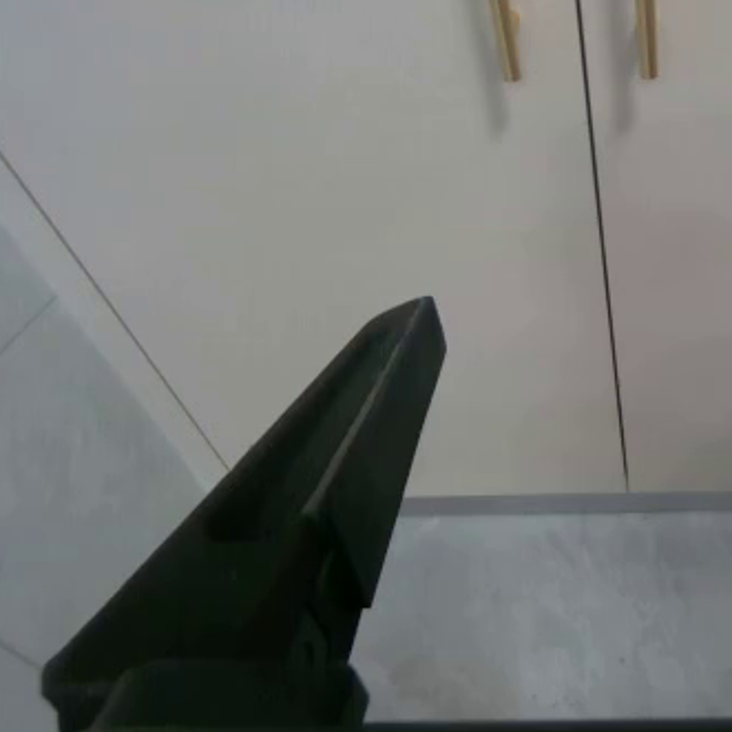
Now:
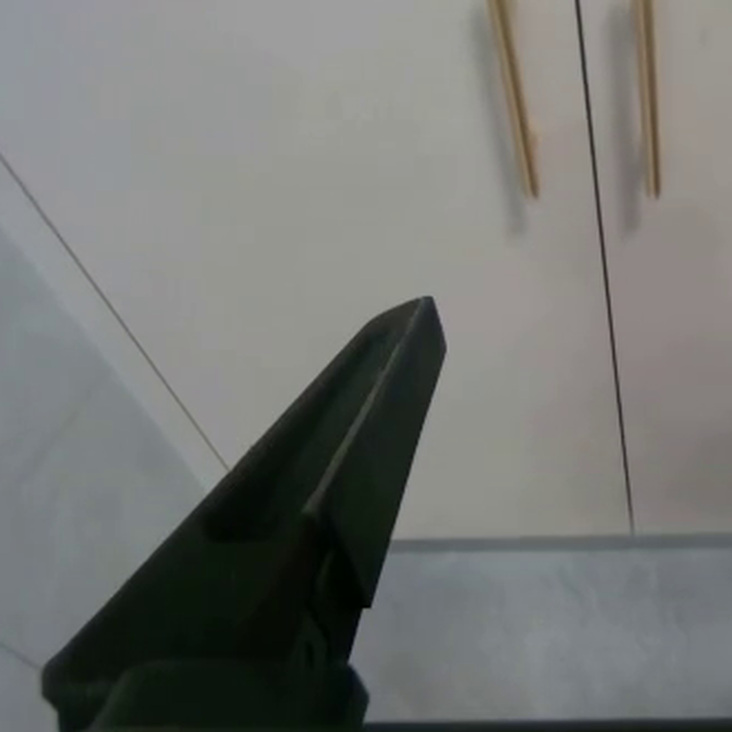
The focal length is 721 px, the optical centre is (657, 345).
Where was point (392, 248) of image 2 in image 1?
[359, 155]
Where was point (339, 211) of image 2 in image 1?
[299, 109]
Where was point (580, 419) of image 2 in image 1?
[570, 358]
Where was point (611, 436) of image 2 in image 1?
[604, 379]
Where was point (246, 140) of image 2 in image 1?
[191, 22]
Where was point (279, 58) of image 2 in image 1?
out of view
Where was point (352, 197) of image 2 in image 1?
[313, 93]
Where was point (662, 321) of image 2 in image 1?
[658, 243]
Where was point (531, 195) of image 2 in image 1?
[511, 87]
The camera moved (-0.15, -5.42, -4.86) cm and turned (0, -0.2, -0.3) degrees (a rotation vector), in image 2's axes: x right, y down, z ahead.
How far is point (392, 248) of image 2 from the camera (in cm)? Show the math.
Match in image 1: (359, 155)
Lens distortion: small
Corrected for the turn = (359, 155) rotated by (0, 0.2, 0.3) degrees = (363, 154)
Disparity in y = 154 − 248 = -94 px
Pixels from centre = 154 − 345 = -191 px
Depth = (focal length × move down − pixels from centre × move ahead) ÷ disparity = (721 × (-5.42) − (-191) × (-4.86)) ÷ (-94) = (-3907.82 − 928.26) ÷ (-94) = -4836.08 ÷ (-94) = 51.4 cm
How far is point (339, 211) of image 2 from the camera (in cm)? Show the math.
Match in image 1: (299, 109)
Lens distortion: small
Corrected for the turn = (299, 109) rotated by (0, 0.2, 0.3) degrees = (303, 108)
Disparity in y = 108 − 211 = -103 px
Pixels from centre = 108 − 345 = -237 px
Depth = (focal length × move down − pixels from centre × move ahead) ÷ disparity = (721 × (-5.42) − (-237) × (-4.86)) ÷ (-103) = (-3907.82 − 1151.82) ÷ (-103) = -5059.64 ÷ (-103) = 49.1 cm
